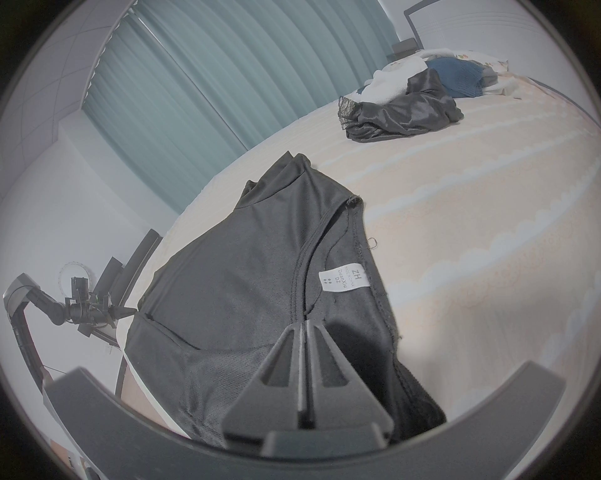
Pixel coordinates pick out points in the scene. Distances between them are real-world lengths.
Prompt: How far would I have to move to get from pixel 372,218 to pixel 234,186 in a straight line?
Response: approximately 500 millimeters

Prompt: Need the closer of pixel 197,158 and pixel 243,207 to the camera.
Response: pixel 243,207

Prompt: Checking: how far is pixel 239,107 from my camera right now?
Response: approximately 1122 millimeters

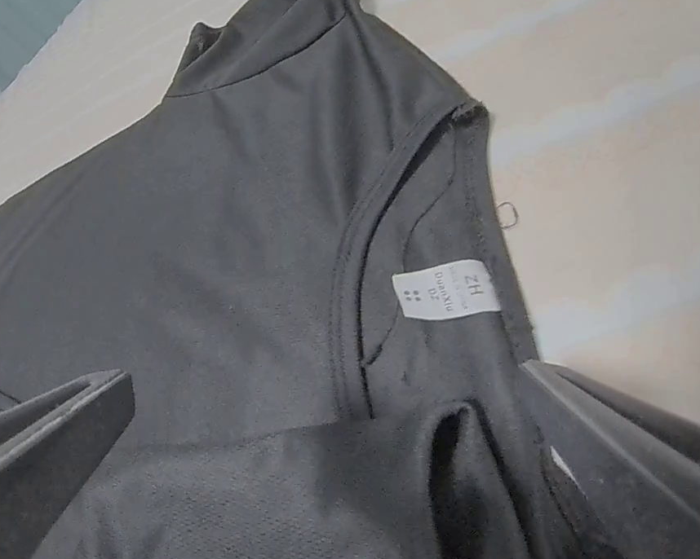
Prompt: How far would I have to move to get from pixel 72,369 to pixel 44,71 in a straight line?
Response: approximately 877 millimeters

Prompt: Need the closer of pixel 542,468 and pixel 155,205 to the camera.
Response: pixel 542,468

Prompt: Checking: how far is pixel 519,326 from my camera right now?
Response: approximately 133 millimeters

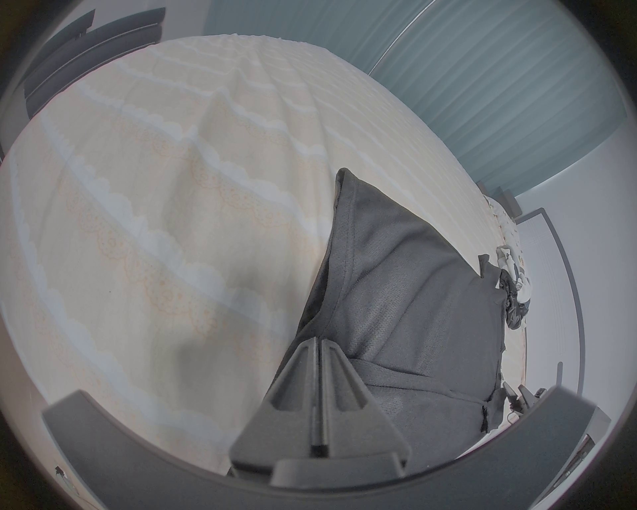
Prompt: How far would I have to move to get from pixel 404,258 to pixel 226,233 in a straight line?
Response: approximately 155 millimeters

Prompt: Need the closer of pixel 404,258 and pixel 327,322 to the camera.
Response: pixel 327,322

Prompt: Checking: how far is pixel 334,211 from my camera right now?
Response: approximately 142 millimeters

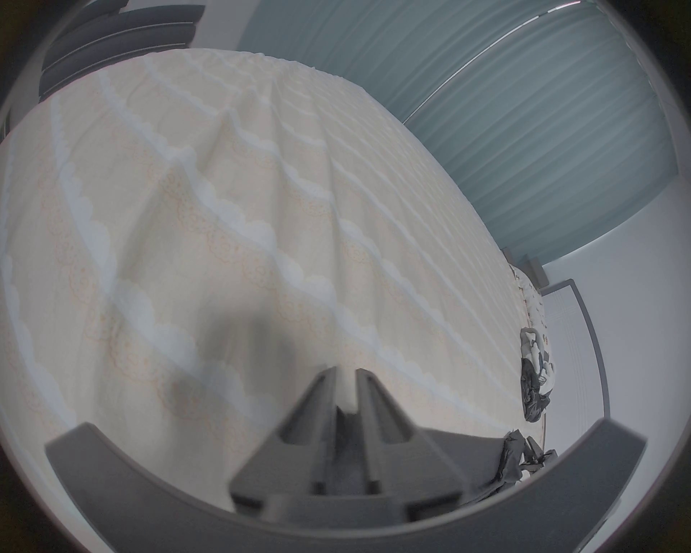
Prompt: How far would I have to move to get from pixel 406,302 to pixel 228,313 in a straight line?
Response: approximately 153 millimeters

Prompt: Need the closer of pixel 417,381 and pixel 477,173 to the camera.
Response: pixel 417,381

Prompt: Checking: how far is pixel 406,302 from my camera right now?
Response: approximately 180 millimeters

